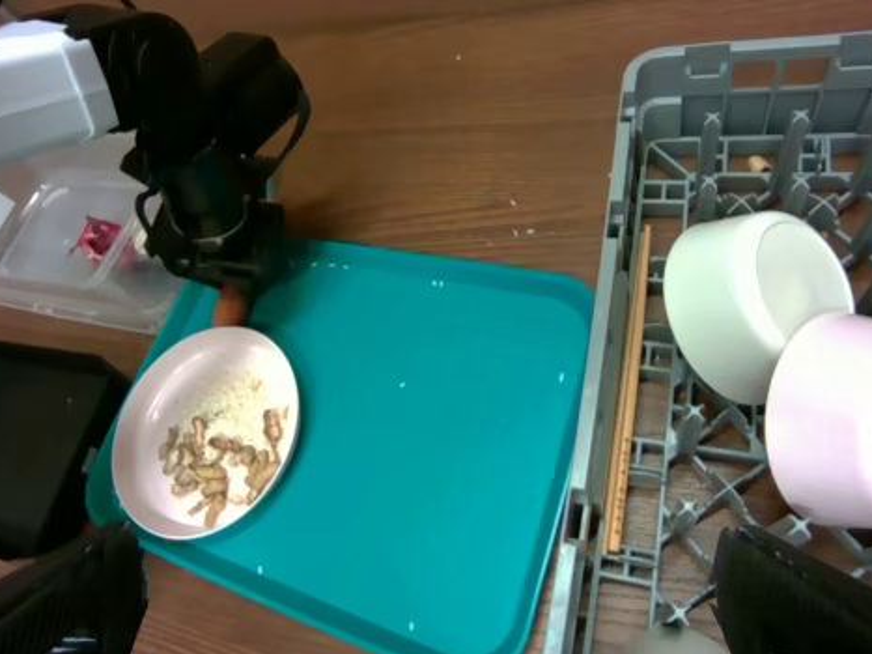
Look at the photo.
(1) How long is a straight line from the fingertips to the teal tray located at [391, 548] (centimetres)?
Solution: 37.2
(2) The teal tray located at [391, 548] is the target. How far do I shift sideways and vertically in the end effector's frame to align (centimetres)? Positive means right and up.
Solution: (-3.0, -25.7)
